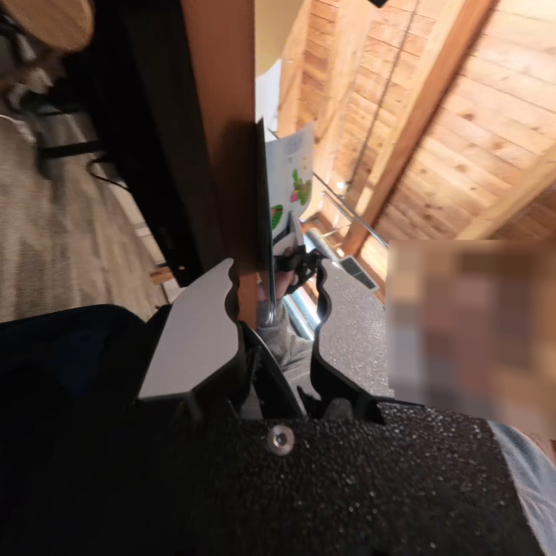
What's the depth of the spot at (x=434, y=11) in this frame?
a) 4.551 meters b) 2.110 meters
b

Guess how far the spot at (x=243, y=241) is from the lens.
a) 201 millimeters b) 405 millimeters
a

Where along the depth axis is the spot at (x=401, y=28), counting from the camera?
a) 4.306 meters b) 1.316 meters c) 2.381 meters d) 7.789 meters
c

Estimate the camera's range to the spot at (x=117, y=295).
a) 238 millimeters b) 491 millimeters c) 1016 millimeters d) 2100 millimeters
d

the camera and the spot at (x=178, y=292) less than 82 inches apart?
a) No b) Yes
a

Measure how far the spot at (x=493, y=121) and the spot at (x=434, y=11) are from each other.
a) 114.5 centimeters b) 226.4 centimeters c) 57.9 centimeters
a

